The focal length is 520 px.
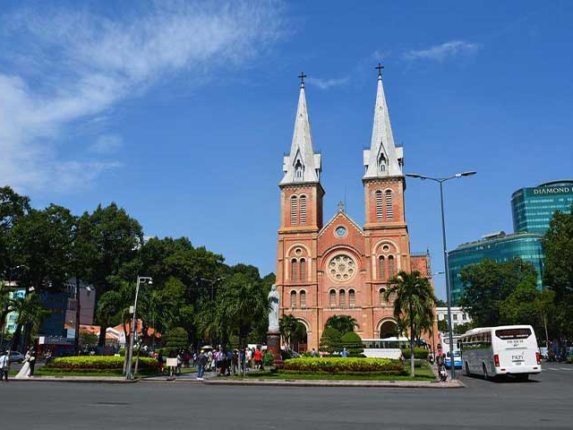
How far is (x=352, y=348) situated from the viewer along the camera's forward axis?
2054 inches

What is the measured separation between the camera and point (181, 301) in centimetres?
6157

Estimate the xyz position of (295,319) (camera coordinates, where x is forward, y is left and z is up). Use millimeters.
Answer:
(60522, -1106, -12230)

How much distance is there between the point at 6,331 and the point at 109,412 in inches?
1972

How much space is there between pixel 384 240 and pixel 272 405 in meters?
52.4

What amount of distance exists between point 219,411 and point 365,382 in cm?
1226

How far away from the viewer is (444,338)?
47.0 metres

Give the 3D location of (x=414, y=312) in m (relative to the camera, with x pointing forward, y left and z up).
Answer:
(29.95, -7.42, -5.65)

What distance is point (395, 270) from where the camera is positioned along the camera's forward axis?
6405 cm

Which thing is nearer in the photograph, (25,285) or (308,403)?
(308,403)

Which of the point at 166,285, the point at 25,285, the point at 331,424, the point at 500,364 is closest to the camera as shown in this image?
the point at 331,424

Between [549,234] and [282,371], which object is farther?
[549,234]

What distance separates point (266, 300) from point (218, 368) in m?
5.51

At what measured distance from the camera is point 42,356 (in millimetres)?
53641

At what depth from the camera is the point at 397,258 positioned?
6430cm

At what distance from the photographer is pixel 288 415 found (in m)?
12.1

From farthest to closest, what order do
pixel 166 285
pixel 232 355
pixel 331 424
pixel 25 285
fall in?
pixel 166 285, pixel 25 285, pixel 232 355, pixel 331 424

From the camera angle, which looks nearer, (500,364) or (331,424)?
(331,424)

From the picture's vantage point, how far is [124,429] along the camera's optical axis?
9.72 m

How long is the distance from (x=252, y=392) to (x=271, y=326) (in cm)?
1191

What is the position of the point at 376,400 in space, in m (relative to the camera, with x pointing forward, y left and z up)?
(15.83, -2.76, -5.71)

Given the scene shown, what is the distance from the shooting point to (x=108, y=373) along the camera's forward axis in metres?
28.2

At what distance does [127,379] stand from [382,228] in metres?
45.0
